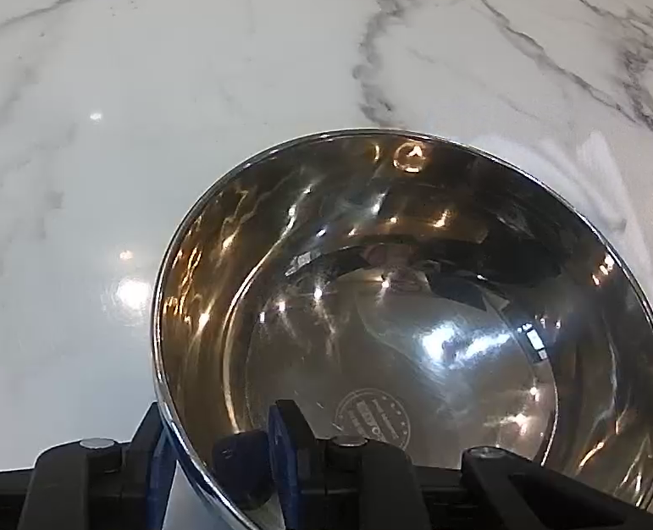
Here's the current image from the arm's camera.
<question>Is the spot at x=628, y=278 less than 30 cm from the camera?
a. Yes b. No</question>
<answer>a</answer>
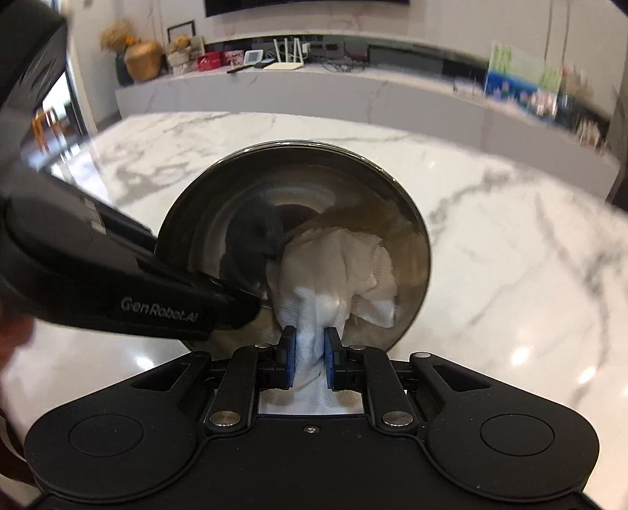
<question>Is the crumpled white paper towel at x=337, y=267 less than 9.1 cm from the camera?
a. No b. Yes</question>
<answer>a</answer>
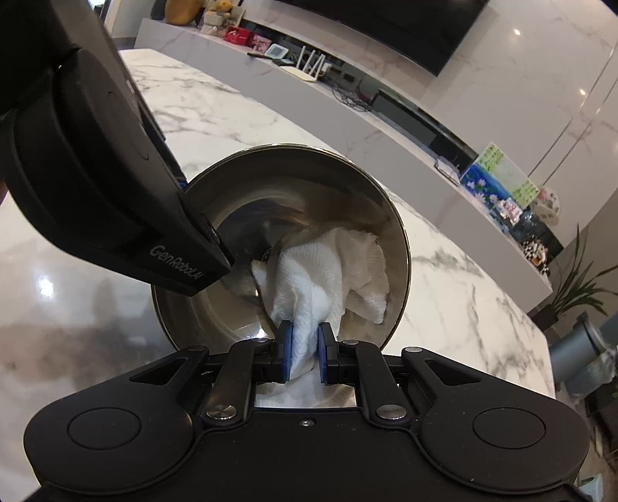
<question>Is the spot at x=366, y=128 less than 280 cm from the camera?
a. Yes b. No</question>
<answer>a</answer>
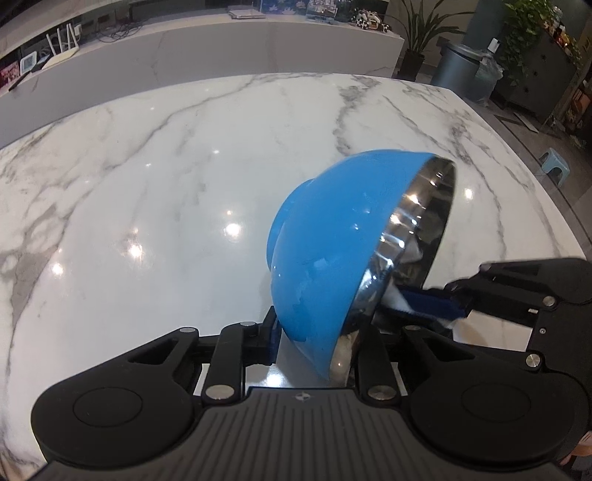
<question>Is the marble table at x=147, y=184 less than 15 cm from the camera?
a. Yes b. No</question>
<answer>b</answer>
